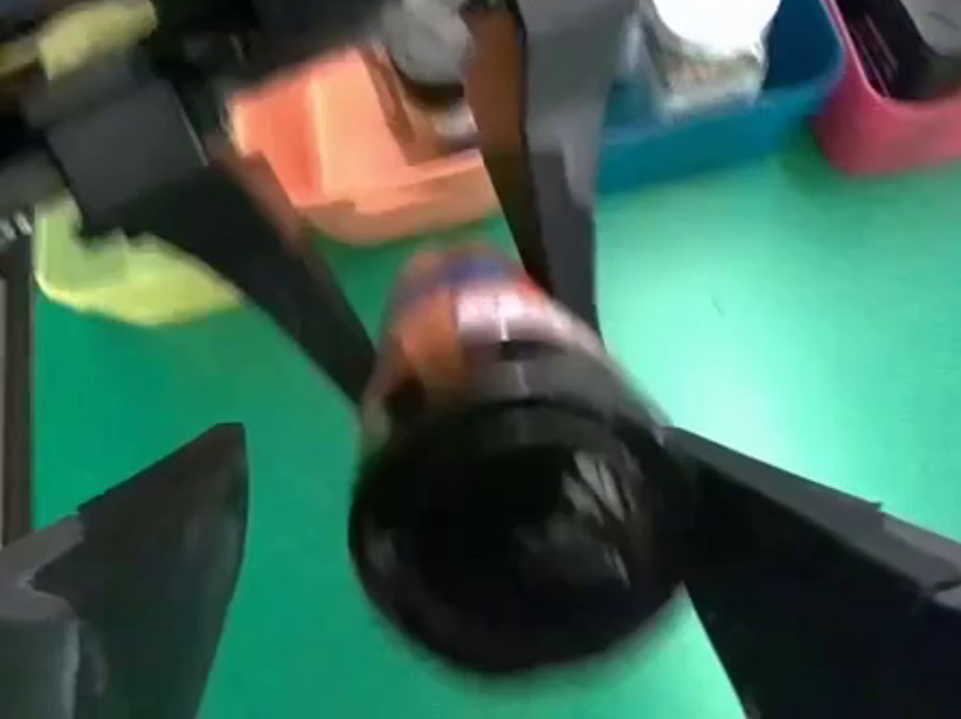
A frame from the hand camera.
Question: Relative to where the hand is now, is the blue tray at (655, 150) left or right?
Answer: right

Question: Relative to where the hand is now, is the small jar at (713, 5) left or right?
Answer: right

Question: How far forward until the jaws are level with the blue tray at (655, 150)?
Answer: 24.4 cm

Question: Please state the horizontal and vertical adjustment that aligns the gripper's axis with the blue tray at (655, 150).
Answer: 11.5 cm to the right, 2.2 cm up

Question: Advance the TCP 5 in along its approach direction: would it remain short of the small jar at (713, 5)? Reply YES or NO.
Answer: YES

